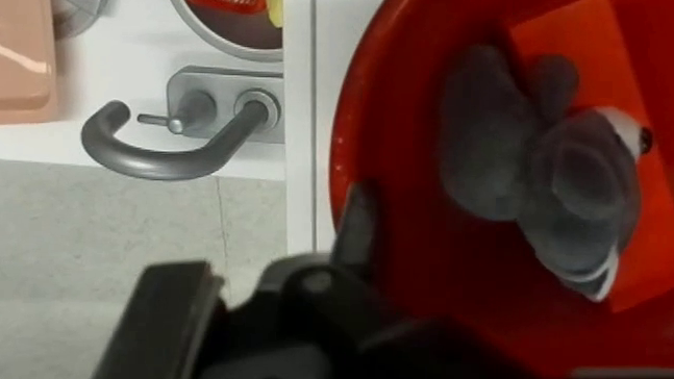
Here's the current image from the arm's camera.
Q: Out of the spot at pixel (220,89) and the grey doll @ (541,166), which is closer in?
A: grey doll @ (541,166)
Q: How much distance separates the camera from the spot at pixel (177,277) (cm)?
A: 11.9
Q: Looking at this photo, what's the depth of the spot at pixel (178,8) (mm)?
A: 633
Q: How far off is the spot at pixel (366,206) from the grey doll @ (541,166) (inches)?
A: 2.2
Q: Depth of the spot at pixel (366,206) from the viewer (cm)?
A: 14.2
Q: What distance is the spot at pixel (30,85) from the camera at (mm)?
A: 669
